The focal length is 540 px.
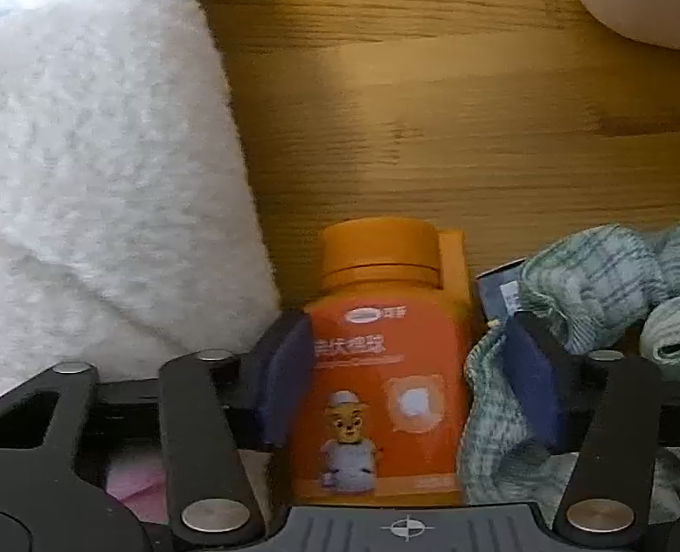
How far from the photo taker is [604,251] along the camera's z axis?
4.66 inches

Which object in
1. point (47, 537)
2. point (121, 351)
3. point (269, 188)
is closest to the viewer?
point (47, 537)

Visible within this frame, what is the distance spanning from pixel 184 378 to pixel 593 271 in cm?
9.2

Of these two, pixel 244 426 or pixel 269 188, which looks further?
pixel 269 188

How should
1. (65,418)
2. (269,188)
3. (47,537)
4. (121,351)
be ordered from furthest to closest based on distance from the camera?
1. (269,188)
2. (121,351)
3. (65,418)
4. (47,537)

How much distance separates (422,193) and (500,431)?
0.247 ft

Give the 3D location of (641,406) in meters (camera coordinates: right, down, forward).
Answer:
(0.047, 0.023, 0.076)

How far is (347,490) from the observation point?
0.424 feet

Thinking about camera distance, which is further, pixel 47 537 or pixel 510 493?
pixel 510 493

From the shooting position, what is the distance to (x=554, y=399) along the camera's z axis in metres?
0.09

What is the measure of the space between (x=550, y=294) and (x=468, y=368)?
0.085 feet

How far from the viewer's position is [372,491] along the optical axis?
128mm

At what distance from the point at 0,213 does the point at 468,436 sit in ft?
0.38

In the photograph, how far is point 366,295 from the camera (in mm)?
136

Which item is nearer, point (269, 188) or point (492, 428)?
point (492, 428)

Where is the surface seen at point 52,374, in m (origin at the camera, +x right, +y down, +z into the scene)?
(-0.052, 0.020, 0.089)

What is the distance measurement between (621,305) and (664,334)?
0.043ft

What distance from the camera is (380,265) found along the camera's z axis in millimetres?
140

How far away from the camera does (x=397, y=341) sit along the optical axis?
5.19 inches

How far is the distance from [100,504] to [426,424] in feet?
0.28

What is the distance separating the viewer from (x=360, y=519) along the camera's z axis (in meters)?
0.06

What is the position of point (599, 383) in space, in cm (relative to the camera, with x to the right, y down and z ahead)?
(4.6, 2.1, 9.1)

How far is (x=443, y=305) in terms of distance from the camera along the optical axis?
0.13 metres
